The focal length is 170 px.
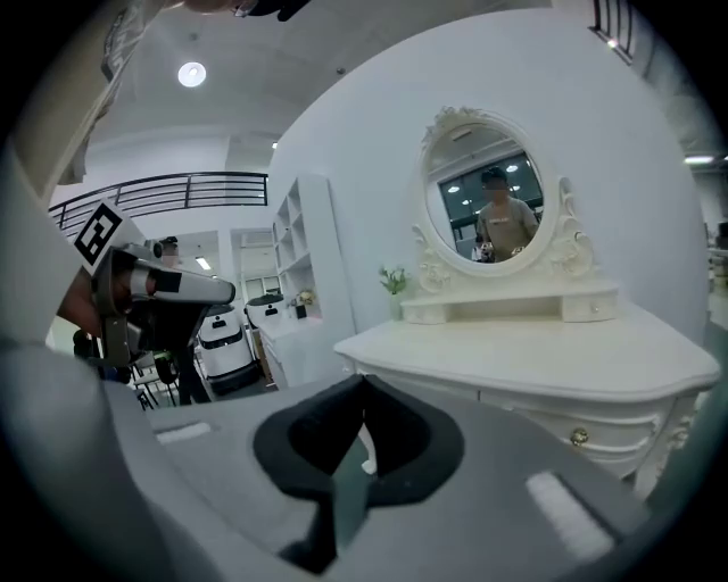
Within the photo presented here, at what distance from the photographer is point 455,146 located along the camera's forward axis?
0.551 metres

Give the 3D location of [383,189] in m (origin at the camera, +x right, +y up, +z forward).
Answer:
(0.111, 0.576, 0.895)

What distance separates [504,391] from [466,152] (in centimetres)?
82.4

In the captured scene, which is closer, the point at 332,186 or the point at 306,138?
the point at 332,186

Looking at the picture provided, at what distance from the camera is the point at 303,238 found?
138.9 cm

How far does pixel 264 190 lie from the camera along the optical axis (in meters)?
3.099

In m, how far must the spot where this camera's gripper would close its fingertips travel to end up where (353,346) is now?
0.520

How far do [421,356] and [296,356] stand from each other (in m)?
0.887

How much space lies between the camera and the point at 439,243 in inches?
26.36

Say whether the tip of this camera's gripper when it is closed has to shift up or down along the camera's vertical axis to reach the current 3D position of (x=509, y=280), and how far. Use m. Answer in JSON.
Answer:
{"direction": "up", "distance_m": 0.088}

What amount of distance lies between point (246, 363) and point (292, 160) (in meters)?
2.724

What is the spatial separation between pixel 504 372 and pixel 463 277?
44.6cm

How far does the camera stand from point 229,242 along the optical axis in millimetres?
2577

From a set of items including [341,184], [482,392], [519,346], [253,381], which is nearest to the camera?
[482,392]

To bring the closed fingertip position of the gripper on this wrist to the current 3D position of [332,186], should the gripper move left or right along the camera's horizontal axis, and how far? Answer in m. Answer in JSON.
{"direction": "left", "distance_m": 0.250}

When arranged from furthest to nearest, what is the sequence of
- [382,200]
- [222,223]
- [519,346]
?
[222,223] → [382,200] → [519,346]

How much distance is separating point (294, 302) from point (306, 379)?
0.731m

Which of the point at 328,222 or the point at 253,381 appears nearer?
the point at 328,222

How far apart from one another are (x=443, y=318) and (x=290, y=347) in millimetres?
904

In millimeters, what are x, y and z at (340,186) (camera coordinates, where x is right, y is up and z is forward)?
(-181, 786, 1187)

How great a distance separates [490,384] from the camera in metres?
0.253

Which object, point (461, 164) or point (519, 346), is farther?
point (461, 164)

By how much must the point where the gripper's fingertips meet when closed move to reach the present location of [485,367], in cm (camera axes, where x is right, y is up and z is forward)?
(25.5, -10.7, 18.7)

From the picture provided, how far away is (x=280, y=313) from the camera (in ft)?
7.202

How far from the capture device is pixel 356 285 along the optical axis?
1.241 m

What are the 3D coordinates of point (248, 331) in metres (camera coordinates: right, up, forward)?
(-1.684, -0.602, 2.189)

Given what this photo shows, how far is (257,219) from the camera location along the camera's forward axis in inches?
115.79
